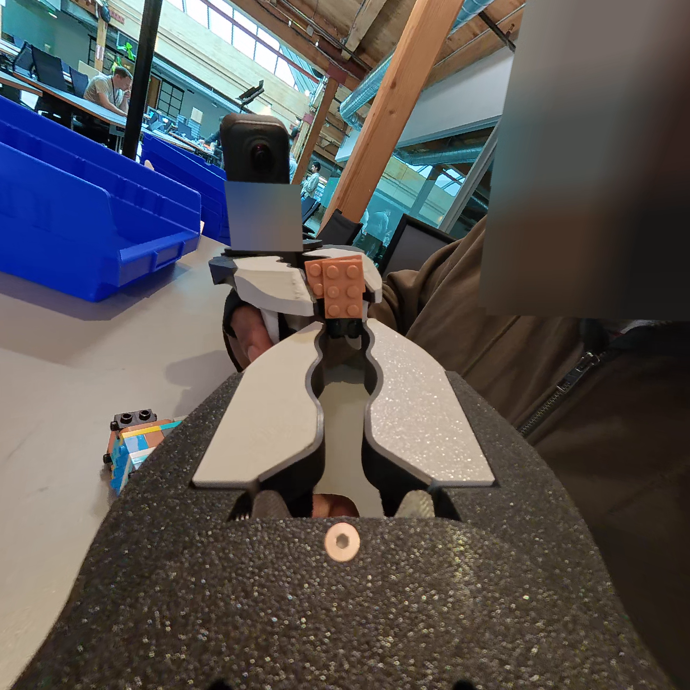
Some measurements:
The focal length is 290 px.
(1) Let me know the depth of the spot at pixel (x=398, y=446). [cm]
Solution: Approximately 7.1cm
(2) what is distance between the spot at pixel (x=580, y=472) and the spot at pixel (x=256, y=442)
[cm]
Solution: Approximately 22.6cm
(3) Work out how far the spot at pixel (x=580, y=472) is from the camera's viewpoint. [cm]
Solution: Approximately 19.4cm
(4) For this image, is the camera closer to the spot at pixel (x=38, y=283) or not, when compared with the spot at pixel (x=230, y=456)?
Solution: No
(5) Distance, the spot at pixel (x=398, y=446) to the spot at pixel (x=523, y=490)? [cm]
Solution: Approximately 2.7cm
(6) What depth would a depth sensor at the camera report for the spot at pixel (x=674, y=534)? [cm]
Solution: Approximately 15.3cm
